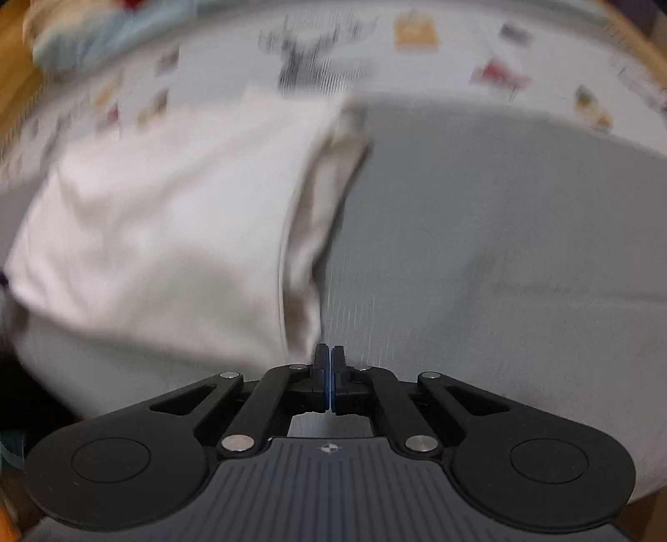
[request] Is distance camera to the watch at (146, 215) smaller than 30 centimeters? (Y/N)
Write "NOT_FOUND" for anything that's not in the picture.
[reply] NOT_FOUND
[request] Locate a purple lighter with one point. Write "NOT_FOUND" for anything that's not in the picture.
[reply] NOT_FOUND
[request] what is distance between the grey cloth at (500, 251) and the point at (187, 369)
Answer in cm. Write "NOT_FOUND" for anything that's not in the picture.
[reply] 26.9 centimeters
